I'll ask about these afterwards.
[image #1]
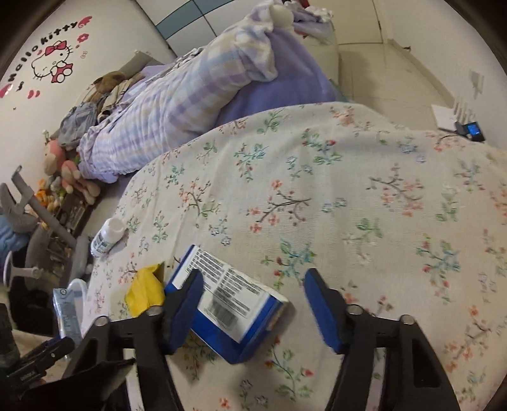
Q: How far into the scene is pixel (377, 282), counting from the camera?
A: 11 cm
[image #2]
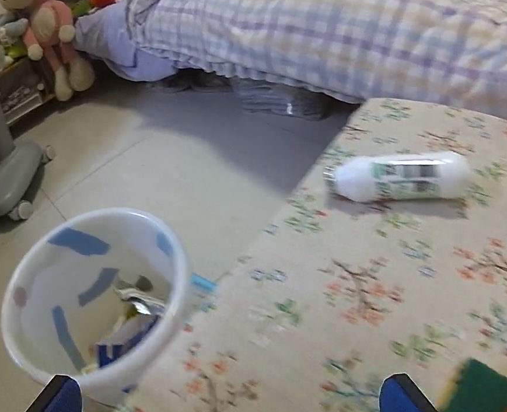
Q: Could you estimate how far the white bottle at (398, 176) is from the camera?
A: 26 cm
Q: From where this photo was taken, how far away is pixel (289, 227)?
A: 28 cm
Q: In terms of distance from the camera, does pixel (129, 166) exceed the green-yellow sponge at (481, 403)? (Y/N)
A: Y
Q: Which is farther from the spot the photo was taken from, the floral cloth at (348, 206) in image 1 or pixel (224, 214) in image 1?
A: pixel (224, 214) in image 1
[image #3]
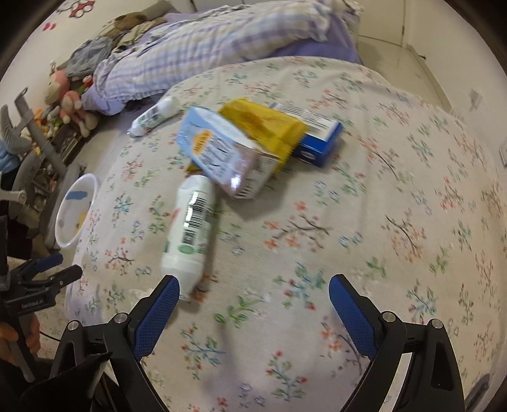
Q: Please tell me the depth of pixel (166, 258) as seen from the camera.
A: 15 cm
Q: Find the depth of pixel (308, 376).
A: 12 cm
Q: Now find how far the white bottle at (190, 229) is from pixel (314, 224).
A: 11 cm
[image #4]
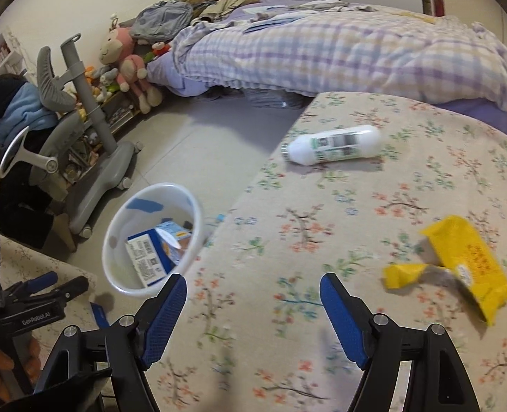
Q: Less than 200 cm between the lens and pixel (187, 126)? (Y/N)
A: Y
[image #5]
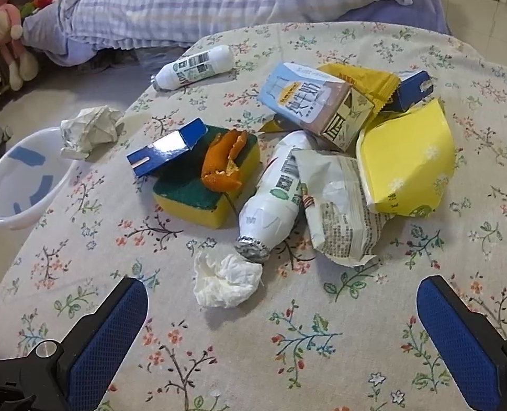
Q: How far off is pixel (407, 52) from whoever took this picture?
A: 37 cm
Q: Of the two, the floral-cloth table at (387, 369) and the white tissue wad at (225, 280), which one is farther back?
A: the white tissue wad
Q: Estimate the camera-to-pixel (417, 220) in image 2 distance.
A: 26 cm
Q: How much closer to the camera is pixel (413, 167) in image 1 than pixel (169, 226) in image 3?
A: 7 cm
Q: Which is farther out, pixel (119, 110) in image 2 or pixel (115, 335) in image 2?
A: pixel (119, 110) in image 2
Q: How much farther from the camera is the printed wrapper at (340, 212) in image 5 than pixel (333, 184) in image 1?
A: 6 cm
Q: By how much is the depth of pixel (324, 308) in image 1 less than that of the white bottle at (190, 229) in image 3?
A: 8 cm
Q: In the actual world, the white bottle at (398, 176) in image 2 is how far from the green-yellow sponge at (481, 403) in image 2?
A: 17 cm
